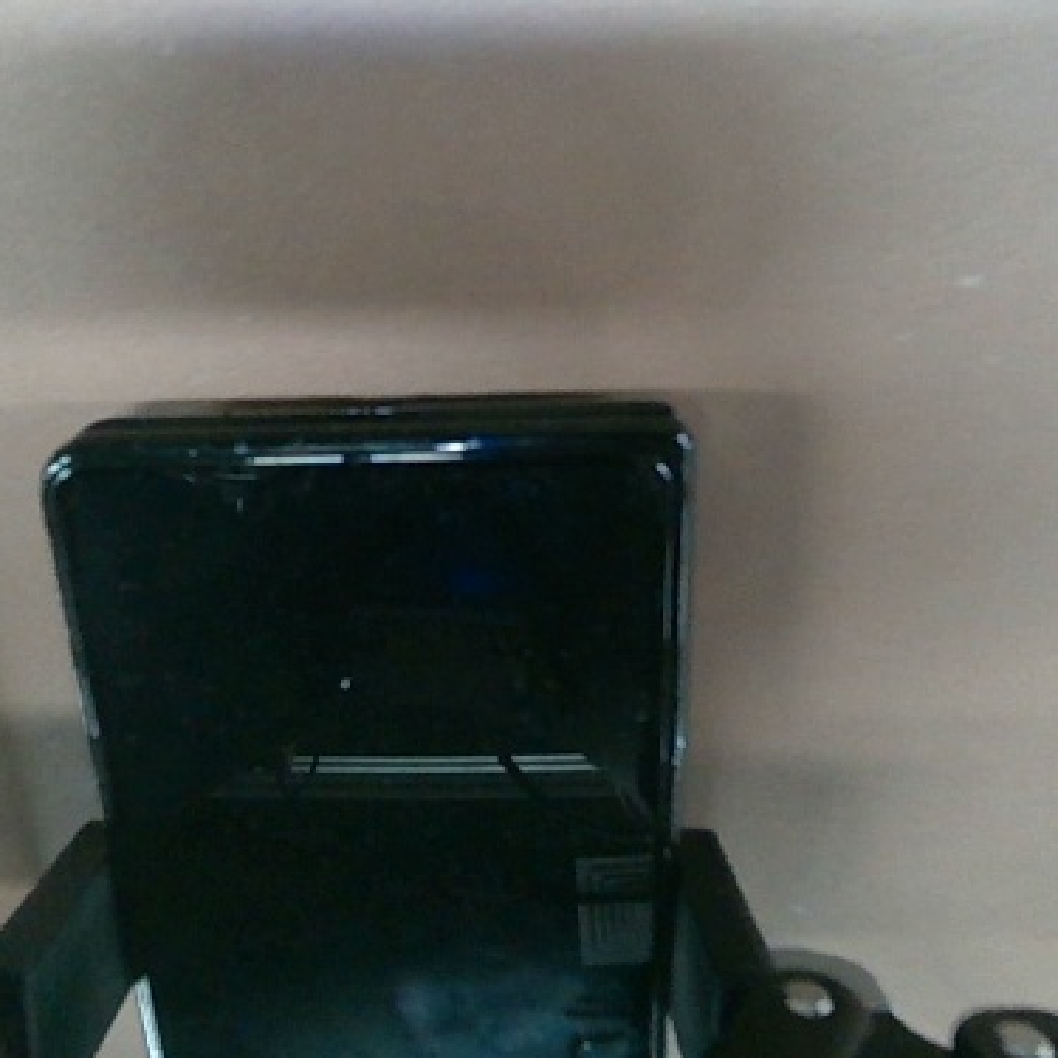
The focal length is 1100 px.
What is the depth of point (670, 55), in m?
0.113
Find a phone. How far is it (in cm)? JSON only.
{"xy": [376, 630], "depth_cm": 12.4}
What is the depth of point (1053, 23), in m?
0.109
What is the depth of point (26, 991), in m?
0.118
